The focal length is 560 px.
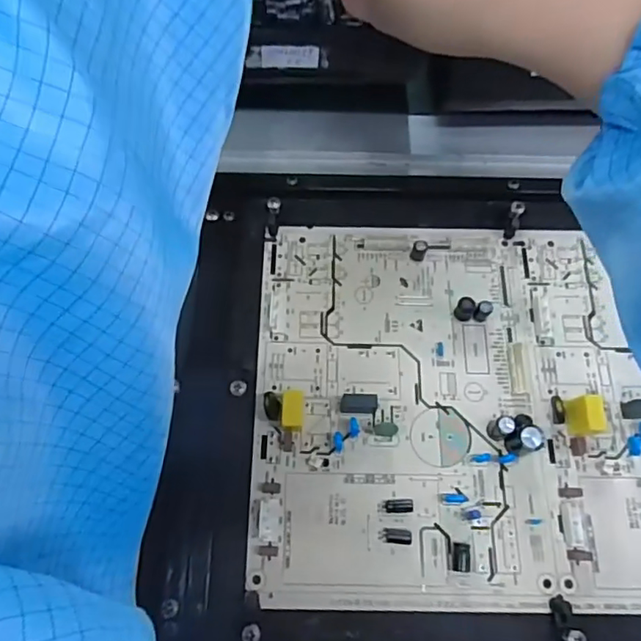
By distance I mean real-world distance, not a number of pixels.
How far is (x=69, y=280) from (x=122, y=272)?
0.040 feet

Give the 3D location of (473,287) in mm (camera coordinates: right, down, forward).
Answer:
(87, -19, 316)

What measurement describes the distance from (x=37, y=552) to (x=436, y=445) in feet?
0.623

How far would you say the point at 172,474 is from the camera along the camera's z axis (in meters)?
0.268

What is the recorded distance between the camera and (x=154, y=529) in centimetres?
26.1

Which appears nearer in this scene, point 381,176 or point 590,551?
point 590,551

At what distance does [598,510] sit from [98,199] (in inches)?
10.49

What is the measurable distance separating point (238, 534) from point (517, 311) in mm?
190

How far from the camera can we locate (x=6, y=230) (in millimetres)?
110

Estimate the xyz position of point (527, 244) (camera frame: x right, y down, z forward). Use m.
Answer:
(0.122, -0.045, 0.327)

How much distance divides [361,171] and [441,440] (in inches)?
6.57

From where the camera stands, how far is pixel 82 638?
0.351 feet

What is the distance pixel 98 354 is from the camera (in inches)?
5.65

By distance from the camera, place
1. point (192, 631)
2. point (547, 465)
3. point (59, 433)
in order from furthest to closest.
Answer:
1. point (547, 465)
2. point (192, 631)
3. point (59, 433)

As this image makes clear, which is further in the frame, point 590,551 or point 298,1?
point 298,1

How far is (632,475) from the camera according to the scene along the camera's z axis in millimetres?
279

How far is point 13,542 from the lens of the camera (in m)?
0.136

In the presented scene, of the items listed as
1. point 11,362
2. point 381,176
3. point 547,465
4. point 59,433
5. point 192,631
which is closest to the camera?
point 11,362

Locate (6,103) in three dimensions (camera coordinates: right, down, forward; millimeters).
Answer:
(-65, -45, 115)

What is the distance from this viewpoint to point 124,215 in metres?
0.130

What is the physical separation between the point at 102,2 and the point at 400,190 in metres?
0.229

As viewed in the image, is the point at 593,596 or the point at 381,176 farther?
the point at 381,176

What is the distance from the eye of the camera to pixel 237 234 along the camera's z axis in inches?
12.67
